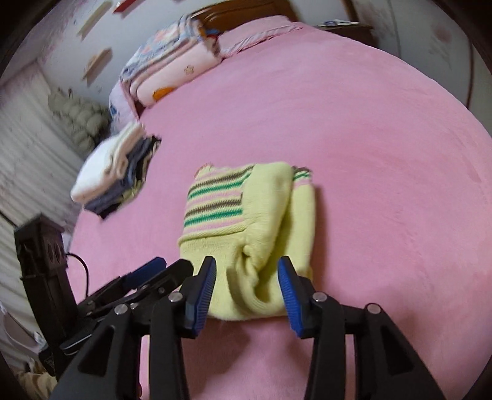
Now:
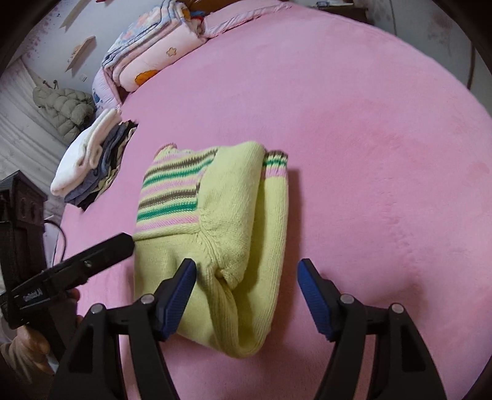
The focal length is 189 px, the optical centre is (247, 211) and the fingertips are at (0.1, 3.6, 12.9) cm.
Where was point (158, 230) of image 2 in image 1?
[207, 231]
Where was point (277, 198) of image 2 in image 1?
[305, 207]
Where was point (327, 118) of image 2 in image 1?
[343, 138]
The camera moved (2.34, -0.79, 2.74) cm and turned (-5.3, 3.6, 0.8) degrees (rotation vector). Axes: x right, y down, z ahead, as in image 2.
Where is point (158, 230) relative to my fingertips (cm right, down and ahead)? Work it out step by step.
Same point in image 1: (207, 231)
Lens distortion: too large to triangulate
Estimated depth ≈ 15.1 cm
Right of the camera ≈ -7.8 cm
Down from the camera ≈ 1.6 cm
From the fingertips = (right, down, depth) − fingertips = (-7.8, 1.6, 15.1) − (0.1, 3.6, 12.9) = (-7.9, -2.0, 2.2) cm
Between the fingers? no
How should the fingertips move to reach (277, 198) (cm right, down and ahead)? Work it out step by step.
Same point in image 1: (305, 207)
Lens distortion: too large to triangulate
Estimated depth ≈ 14.7 cm
Right of the camera = (x − centre x) × depth ÷ focal length = (277 − 247) × 14.7 ÷ 189 = 2.3 cm
Down from the camera = (y − centre y) × depth ÷ focal length = (198 − 211) × 14.7 ÷ 189 = -1.0 cm
From the fingertips = (right, down, depth) − fingertips = (2.3, -1.0, 14.7) − (0.1, 3.6, 12.9) = (2.2, -4.6, 1.8) cm
Between the fingers? no
